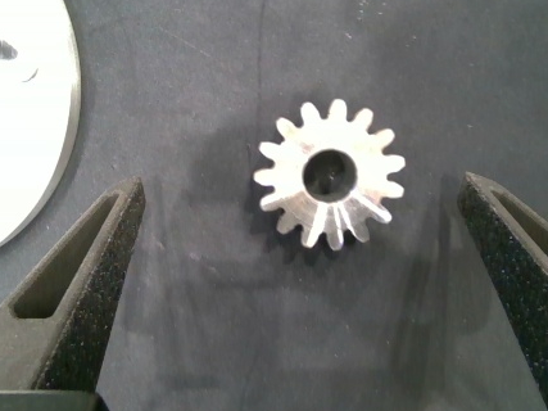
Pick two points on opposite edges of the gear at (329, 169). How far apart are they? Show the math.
True span: about 3.8 cm
Opposite edges: (326, 237), (332, 103)
Span in pixels = sqrt((332 - 326)^2 + (237 - 103)^2) = 134 px
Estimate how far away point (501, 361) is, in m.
0.15
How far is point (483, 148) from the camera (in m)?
0.14
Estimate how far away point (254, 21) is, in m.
0.13
